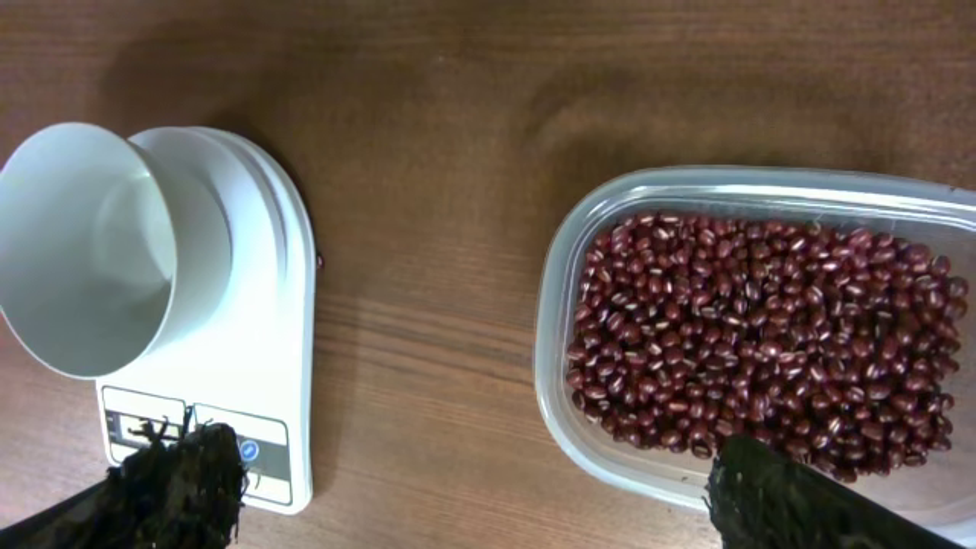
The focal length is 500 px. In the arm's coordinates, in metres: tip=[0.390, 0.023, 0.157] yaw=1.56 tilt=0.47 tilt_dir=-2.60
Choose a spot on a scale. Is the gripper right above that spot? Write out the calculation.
Scale: at (232, 372)
Going straight down, the gripper lands at: (549, 359)
Gap right in the picture ~ -0.191 m
Gap up in the picture ~ -0.029 m
Picture right, in the arm's axes = (cos(yaw), sin(yaw)) = (cos(1.56), sin(1.56)) = (0.011, 1.000)
Picture up, in the arm's axes = (-sin(yaw), cos(yaw)) = (-1.000, 0.011)
Move = gap right * picture right + gap up * picture up = -0.191 * (0.011, 1.000) + (-0.029) * (-1.000, 0.011) = (0.027, -0.191) m
Target = tip + move = (0.390, 0.023) + (0.027, -0.191) = (0.417, -0.168) m
Distance to move = sqrt(0.027**2 + (-0.191)**2) = 0.193 m
Lined up (within 0.02 m)? 0.193 >= 0.02, so no
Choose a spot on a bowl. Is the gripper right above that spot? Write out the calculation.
Bowl: at (912, 208)
Going straight down, the gripper lands at: (549, 359)
Gap right in the picture ~ 0.112 m
Gap up in the picture ~ 0.053 m
Picture right, in the arm's axes = (cos(yaw), sin(yaw)) = (cos(1.56), sin(1.56)) = (0.011, 1.000)
Picture up, in the arm's axes = (-sin(yaw), cos(yaw)) = (-1.000, 0.011)
Move = gap right * picture right + gap up * picture up = 0.112 * (0.011, 1.000) + 0.053 * (-1.000, 0.011) = (-0.052, 0.113) m
Target = tip + move = (0.390, 0.023) + (-0.052, 0.113) = (0.338, 0.136) m
Distance to move = sqrt((-0.052)**2 + 0.113**2) = 0.124 m
Lined up (within 0.02 m)? 0.124 >= 0.02, so no
